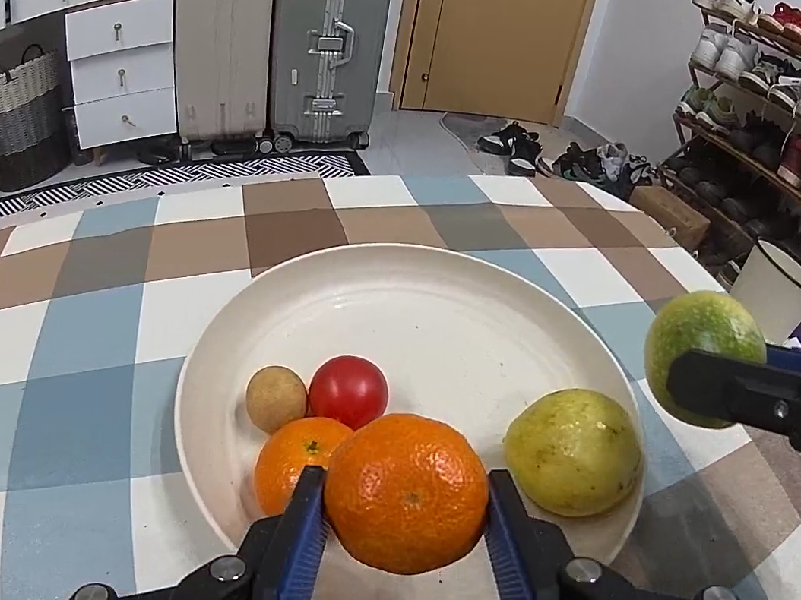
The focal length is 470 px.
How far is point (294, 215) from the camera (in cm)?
38.5
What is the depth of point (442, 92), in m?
2.36
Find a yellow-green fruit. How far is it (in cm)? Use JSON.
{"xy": [571, 450], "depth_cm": 19.4}
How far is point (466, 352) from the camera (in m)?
0.29
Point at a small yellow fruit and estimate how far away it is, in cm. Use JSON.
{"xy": [276, 395], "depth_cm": 21.9}
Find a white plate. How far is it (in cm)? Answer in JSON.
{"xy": [466, 340], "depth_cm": 29.9}
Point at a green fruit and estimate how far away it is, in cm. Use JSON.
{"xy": [703, 320], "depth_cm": 14.0}
